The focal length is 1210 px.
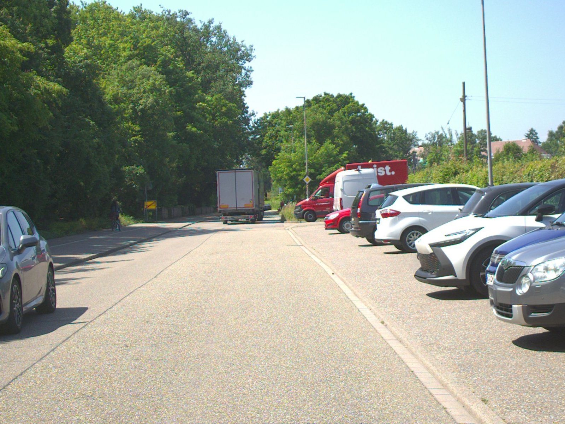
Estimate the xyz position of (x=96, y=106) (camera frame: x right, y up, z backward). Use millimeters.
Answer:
(-10168, 5743, -66044)

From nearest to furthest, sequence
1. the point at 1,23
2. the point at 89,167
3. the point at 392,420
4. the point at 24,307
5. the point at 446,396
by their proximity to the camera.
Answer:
the point at 392,420 → the point at 446,396 → the point at 24,307 → the point at 1,23 → the point at 89,167

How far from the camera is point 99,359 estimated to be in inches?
451

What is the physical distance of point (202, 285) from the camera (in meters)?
20.9

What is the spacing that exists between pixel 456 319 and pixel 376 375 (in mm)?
4141

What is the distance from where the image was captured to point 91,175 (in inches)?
2533

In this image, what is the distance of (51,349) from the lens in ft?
40.6

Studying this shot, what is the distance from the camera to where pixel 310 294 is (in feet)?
61.4

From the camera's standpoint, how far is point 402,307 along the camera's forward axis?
53.6 feet

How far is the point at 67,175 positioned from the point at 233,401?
53.9 m

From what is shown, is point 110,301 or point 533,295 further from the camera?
point 110,301

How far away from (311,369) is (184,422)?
2757mm

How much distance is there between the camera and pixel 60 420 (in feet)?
27.5

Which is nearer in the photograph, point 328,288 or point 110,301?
point 110,301

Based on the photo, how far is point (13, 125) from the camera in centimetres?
4358

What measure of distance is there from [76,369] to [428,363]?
3.25 metres

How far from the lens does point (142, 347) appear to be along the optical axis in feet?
40.7

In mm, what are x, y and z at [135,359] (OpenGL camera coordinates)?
(-1408, -1398, -11544)

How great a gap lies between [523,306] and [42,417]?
16.0 feet

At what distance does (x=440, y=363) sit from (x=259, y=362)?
1.68 meters

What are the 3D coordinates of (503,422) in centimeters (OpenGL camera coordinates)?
(151, -143, -831)

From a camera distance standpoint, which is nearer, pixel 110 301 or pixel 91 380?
pixel 91 380

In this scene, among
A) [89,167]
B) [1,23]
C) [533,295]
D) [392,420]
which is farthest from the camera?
[89,167]
